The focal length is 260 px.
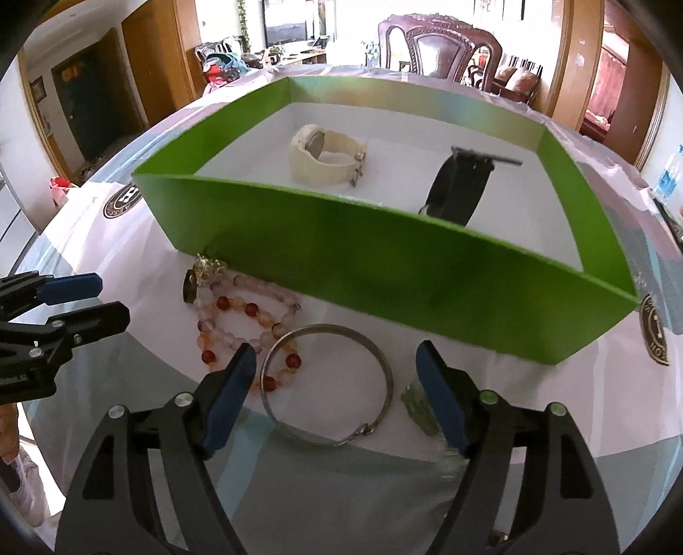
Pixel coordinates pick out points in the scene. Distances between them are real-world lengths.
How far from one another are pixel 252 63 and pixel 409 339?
3.588 metres

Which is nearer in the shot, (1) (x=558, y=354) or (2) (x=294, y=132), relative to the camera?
(1) (x=558, y=354)

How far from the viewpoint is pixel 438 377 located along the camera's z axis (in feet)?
0.283

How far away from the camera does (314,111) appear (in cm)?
24.8

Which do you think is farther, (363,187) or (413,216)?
(363,187)

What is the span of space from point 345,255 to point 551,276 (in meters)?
0.080

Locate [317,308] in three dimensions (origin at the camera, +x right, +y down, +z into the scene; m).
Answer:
(-0.011, 0.017, 0.144)

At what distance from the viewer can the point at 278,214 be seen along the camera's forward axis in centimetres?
9.9

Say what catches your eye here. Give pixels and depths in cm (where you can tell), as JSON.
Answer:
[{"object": "carved chair", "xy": [444, 47]}, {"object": "green box", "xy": [384, 261], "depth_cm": 9.8}, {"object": "cream watch", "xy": [325, 156]}, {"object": "silver bangle", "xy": [329, 384]}, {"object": "gold brooch", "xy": [205, 271], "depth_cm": 14.5}, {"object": "bead bracelet", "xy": [243, 320]}]

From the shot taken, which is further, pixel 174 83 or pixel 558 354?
pixel 174 83

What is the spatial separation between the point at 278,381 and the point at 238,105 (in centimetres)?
21.6

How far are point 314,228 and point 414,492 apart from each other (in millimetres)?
124

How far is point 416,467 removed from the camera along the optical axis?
0.306ft

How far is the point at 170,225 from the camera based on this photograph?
5.73 inches

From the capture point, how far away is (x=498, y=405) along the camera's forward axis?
0.064m

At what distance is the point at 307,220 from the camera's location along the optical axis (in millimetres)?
96

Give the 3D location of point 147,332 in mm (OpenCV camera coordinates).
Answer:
(-123, 36, 135)

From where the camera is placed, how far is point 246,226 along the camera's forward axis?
0.114m
